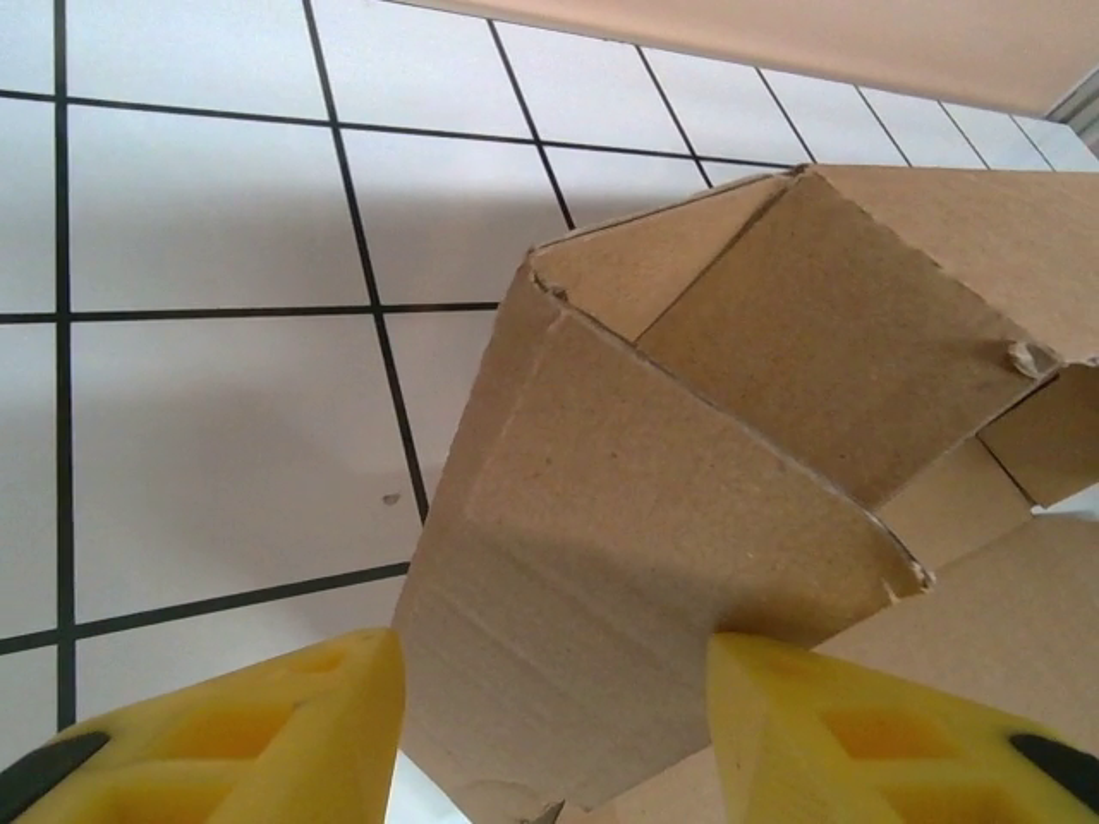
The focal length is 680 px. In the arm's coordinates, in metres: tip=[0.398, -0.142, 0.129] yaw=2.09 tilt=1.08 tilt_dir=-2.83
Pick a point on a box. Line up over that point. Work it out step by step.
Box: at (780, 479)
Where the gripper would land: (488, 705)
Error right in the picture ≈ 0.010 m
Error up in the picture ≈ 0.011 m
Picture right, in the arm's axes = (cos(yaw), sin(yaw)) = (cos(2.09), sin(2.09)) = (-0.496, 0.868)
Picture up, in the arm's axes = (-sin(yaw), cos(yaw)) = (-0.868, -0.496)
Move = error right · picture right + error up · picture up = 0.010 · (-0.496, 0.868) + 0.011 · (-0.868, -0.496) = (-0.015, 0.003) m
Target = tip + move = (0.398, -0.142) + (-0.015, 0.003) = (0.383, -0.139) m
Length of the move = √((-0.015)² + 0.003²) = 0.015 m
Already lined up (within 0.02 m)? 0.015 < 0.02, so yes
